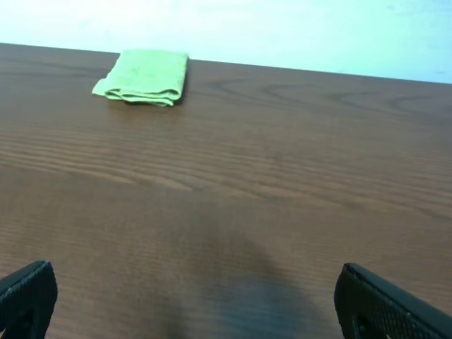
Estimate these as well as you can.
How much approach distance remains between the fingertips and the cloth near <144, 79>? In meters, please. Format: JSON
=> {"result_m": 0.398}
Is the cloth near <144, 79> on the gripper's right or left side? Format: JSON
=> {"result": "left"}
